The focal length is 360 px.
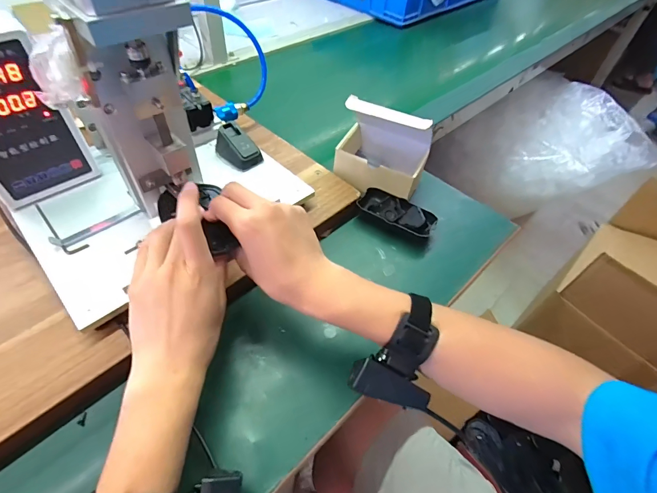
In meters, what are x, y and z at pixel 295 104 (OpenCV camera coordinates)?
(-0.095, -0.402, 1.030)

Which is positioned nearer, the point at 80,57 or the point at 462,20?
the point at 80,57

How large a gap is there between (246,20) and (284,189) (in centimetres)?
67.3

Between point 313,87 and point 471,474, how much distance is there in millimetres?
953

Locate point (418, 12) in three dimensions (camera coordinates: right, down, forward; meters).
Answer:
(0.256, -0.665, 1.033)

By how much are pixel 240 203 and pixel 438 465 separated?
0.405m

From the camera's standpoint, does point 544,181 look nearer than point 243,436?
No

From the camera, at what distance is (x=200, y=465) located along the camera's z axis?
30.9cm

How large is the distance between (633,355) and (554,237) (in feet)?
2.716

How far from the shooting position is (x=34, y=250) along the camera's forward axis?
397 millimetres

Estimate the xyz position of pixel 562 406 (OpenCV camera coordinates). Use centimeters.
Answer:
(19.1, 13.1, 29.6)

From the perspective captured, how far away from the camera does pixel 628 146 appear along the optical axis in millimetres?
1093

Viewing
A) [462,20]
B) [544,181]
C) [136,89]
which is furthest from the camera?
[462,20]

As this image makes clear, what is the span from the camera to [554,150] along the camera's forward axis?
3.437 ft

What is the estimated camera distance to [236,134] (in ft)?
1.654

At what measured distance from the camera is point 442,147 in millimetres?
1149

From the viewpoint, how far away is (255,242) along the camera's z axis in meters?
0.321

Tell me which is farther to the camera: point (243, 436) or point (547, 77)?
point (547, 77)

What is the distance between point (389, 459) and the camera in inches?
18.42

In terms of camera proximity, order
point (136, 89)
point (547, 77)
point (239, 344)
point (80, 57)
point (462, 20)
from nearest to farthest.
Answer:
1. point (80, 57)
2. point (136, 89)
3. point (239, 344)
4. point (547, 77)
5. point (462, 20)

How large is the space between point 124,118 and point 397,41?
3.211 ft

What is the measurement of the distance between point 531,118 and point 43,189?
1237mm

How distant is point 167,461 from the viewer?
0.265m
